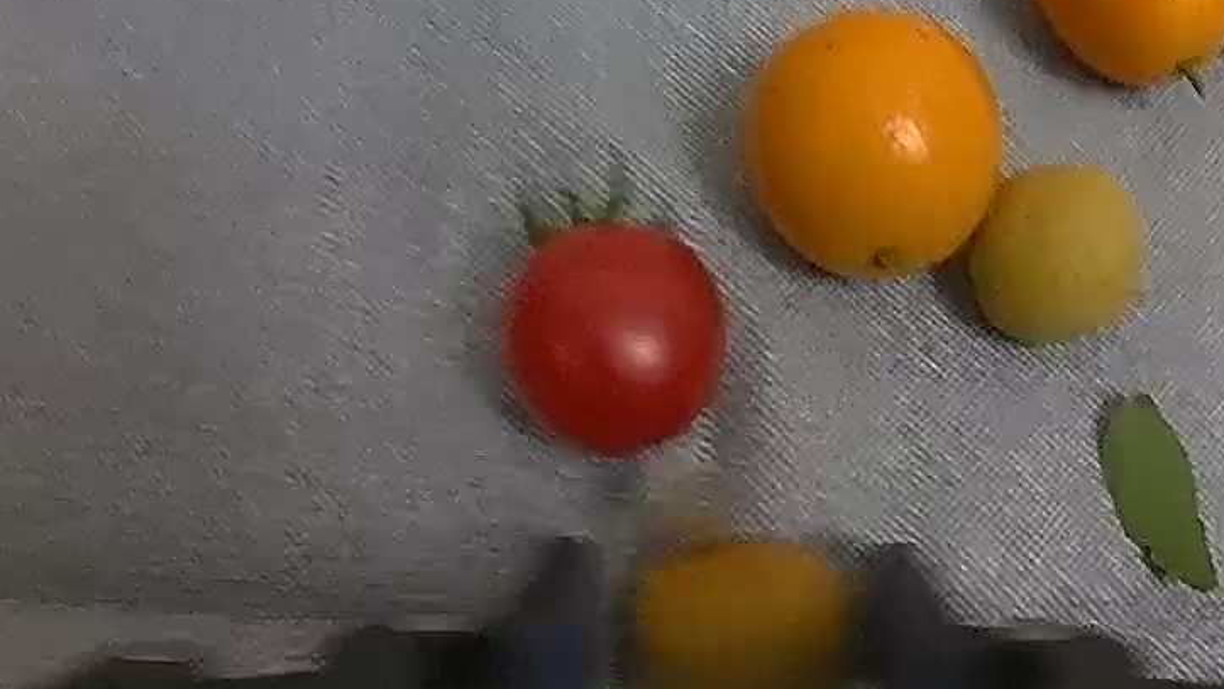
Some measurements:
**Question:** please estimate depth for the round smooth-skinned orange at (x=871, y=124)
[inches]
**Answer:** 6.7 in

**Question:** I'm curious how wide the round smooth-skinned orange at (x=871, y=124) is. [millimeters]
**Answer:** 37 mm

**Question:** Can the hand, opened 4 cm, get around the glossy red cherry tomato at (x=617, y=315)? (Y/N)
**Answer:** Y

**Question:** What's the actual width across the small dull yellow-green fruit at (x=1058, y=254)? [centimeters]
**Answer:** 2.8 cm

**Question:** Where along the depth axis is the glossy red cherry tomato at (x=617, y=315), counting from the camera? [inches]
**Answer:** 6.5 in

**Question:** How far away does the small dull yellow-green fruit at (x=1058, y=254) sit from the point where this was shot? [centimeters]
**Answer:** 18.0 cm

